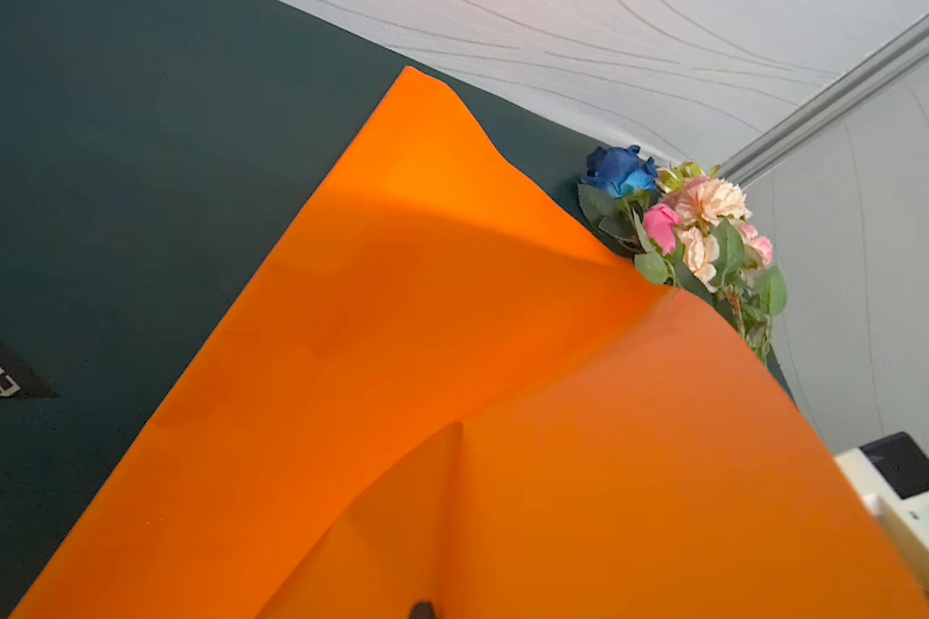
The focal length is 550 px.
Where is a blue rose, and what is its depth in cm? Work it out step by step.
Pixel: (617, 171)
Edges: (586, 172), (656, 170)
Span in pixels = √((656 - 586)² + (172 - 170)²) = 70 px
Physical span ≈ 6.8 cm
Distance from the camera = focal length × physical span / span in pixels = 550 × 6.8 / 70 = 53.4 cm
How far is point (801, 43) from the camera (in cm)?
57.6
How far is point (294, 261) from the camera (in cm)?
33.5
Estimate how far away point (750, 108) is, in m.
0.648
